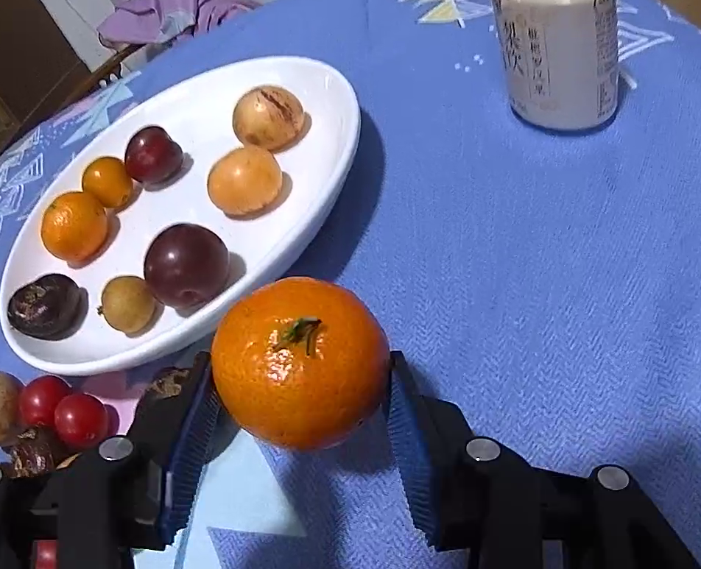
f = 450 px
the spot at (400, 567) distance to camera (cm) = 12.1
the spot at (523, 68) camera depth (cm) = 18.9
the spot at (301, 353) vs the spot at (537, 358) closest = spot at (301, 353)
